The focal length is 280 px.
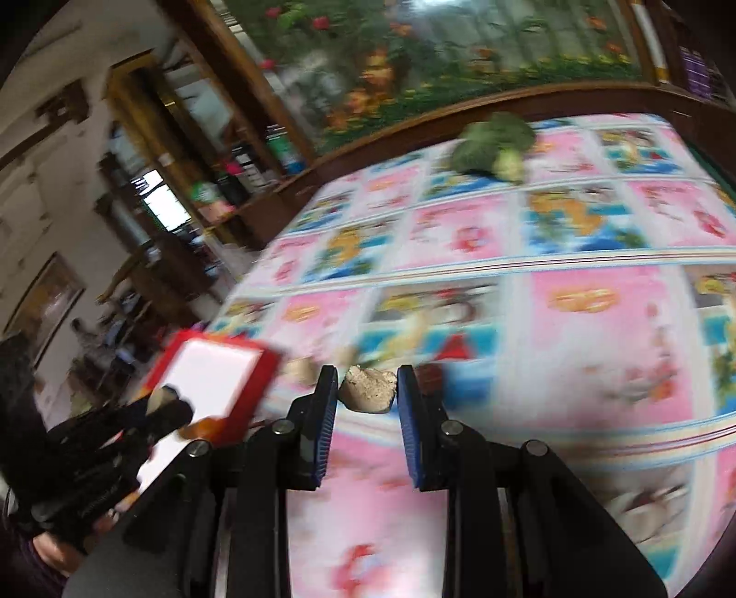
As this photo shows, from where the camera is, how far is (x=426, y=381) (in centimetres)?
17.1

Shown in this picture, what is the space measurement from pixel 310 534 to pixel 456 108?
50.26 inches

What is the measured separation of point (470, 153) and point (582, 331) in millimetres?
284

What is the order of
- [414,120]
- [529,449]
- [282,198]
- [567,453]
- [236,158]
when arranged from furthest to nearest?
[236,158], [282,198], [414,120], [567,453], [529,449]

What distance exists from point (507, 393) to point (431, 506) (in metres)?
0.080

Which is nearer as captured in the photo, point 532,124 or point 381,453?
point 381,453

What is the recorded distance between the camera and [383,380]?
0.116m

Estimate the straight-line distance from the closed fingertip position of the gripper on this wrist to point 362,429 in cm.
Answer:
7.5

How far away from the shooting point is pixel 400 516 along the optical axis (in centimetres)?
12.8

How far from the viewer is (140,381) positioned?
8.927 feet

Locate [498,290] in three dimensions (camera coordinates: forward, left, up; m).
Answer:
(0.208, -0.106, 0.011)

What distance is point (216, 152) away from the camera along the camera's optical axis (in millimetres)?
1814

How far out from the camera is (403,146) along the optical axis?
1.129 meters

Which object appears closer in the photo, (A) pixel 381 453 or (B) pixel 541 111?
(A) pixel 381 453

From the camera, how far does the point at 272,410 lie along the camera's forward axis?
0.785ft

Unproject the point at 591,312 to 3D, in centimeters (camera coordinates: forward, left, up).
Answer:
(14.9, -15.6, -0.6)

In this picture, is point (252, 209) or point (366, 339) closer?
point (366, 339)

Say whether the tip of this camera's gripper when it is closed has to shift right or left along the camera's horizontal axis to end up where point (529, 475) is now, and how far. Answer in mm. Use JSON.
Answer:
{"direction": "right", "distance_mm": 41}

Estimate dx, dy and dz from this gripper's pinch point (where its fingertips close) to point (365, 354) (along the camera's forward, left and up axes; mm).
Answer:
(104, 1, -6)

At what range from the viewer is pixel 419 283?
26.1 centimetres

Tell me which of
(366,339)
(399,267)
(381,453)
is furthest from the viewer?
(399,267)

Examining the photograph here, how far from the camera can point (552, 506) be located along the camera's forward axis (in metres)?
0.042

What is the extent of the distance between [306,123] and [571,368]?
5.146ft

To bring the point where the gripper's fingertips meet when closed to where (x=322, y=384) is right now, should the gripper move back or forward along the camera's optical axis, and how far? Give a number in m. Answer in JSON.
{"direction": "back", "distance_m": 0.024}

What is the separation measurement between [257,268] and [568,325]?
476mm

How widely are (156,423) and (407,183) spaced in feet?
1.530

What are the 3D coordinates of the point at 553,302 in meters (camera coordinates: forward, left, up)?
(0.172, -0.136, 0.001)
